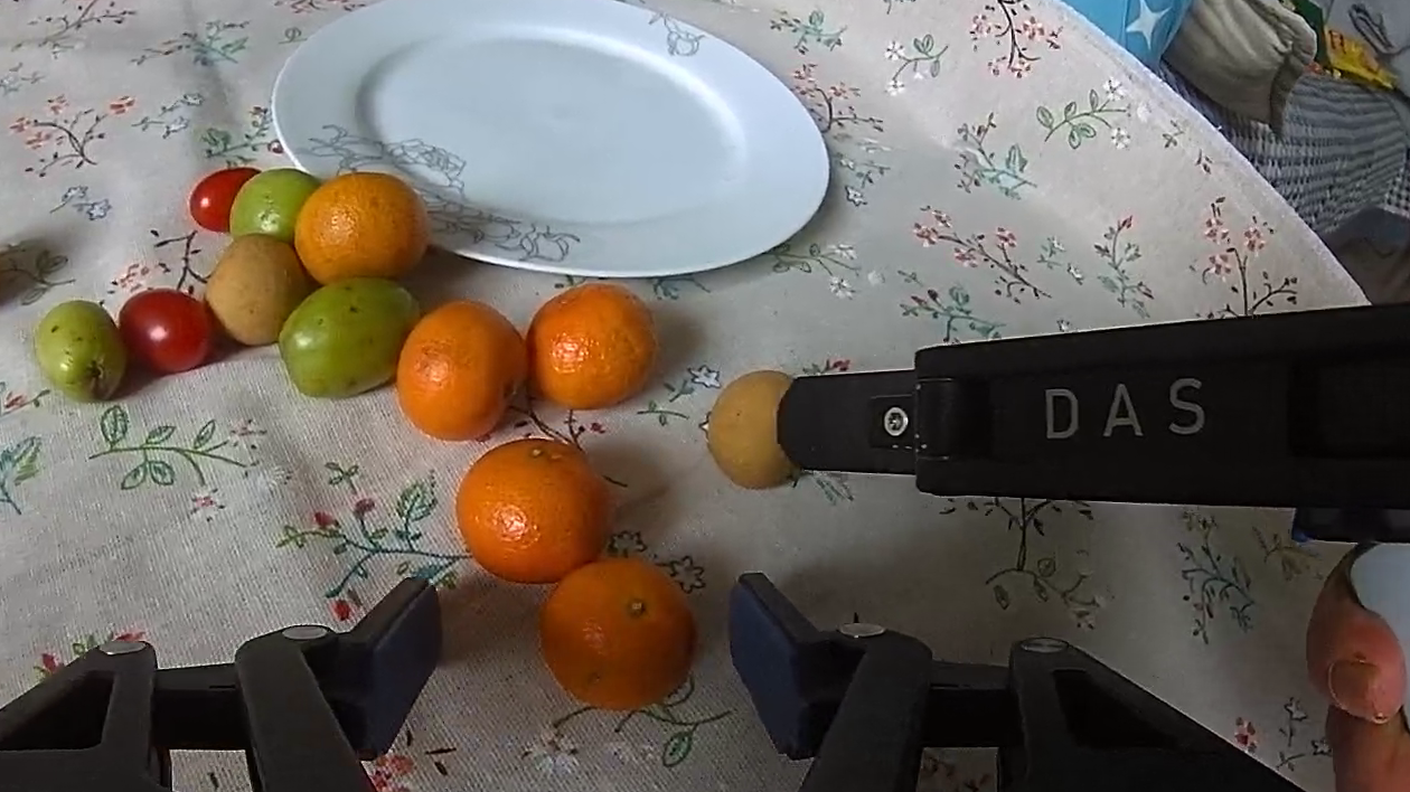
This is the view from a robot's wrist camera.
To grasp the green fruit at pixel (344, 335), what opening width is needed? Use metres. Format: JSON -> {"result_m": 0.036}
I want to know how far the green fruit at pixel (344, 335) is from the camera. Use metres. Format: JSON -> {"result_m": 0.192}
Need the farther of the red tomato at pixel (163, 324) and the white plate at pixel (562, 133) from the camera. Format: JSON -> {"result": "white plate"}
